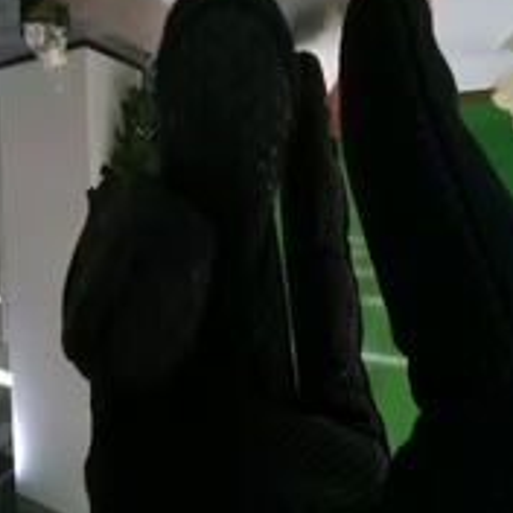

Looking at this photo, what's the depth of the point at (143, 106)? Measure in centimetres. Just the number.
273
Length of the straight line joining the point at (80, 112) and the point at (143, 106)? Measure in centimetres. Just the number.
51
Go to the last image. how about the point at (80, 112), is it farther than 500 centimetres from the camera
no
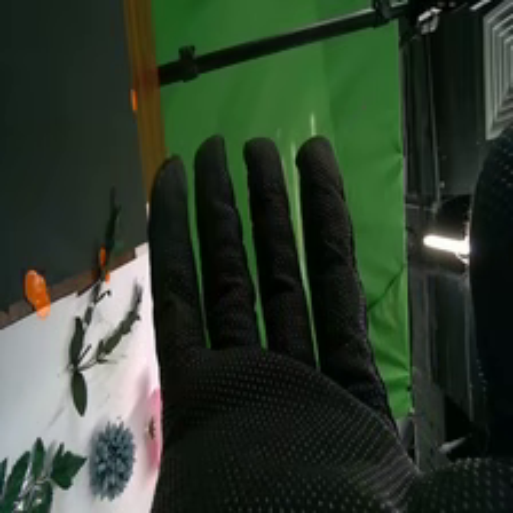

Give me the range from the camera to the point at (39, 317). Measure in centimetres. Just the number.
19
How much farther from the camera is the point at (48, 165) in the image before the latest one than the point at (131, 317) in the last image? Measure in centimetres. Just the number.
229
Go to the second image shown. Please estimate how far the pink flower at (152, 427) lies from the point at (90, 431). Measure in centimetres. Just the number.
12
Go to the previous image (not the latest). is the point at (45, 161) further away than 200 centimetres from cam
yes
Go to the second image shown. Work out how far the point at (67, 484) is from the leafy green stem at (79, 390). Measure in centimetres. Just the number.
4
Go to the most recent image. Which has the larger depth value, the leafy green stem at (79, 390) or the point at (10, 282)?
leafy green stem at (79, 390)
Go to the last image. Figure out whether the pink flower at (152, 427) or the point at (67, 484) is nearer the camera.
point at (67, 484)
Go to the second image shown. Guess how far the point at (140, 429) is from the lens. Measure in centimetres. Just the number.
31
